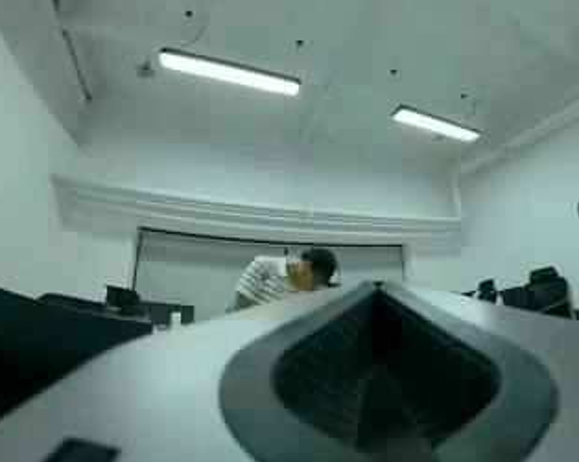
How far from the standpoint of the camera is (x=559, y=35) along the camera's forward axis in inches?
55.06

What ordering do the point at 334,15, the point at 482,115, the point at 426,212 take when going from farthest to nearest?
the point at 426,212 > the point at 482,115 > the point at 334,15

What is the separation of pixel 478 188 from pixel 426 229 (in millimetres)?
1067

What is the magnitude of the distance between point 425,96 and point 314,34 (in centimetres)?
160.5

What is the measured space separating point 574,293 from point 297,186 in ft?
11.85

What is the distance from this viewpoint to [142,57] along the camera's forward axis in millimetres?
2609

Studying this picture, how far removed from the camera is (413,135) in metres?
3.50

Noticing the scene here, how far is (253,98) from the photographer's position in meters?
3.09

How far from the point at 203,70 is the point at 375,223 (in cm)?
263.2

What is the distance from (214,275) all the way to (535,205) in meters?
4.10

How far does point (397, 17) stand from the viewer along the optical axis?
182.5 cm

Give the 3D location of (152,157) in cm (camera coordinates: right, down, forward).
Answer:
(-165.6, -78.4, 325.2)

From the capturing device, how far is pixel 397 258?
13.526ft

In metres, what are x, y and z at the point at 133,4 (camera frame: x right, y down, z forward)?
(-1.608, -1.906, 1.998)

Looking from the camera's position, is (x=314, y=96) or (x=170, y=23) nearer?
(x=170, y=23)

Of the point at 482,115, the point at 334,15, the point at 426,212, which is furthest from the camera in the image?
the point at 426,212

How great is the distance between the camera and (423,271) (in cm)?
397.5

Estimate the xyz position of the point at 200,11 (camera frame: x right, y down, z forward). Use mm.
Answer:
(-944, -1874, 2059)

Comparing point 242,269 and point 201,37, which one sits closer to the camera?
point 201,37

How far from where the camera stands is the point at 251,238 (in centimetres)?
357.2

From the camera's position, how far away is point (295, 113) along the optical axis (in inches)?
129.00

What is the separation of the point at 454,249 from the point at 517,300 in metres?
2.87

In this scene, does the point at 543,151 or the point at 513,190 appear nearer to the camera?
the point at 543,151
